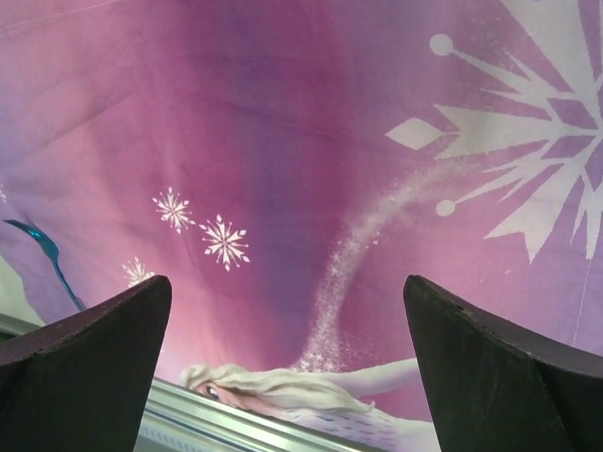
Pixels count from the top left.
Kindly provide the distance between the spot at 528,86 and the spot at 112,249. Use mm. A rough figure will do. Digits only.

330

between the spot at 112,249 and the spot at 469,249 which is further from camera

spot at 112,249

depth from camera for the spot at 188,256
Use mm. A rough figure will do. Digits only.

306

Which of these two is further from the camera: the spot at 356,380, the spot at 563,145?

spot at 356,380

Which one is farther, camera-wise: the spot at 528,86 or the spot at 122,211?

spot at 122,211

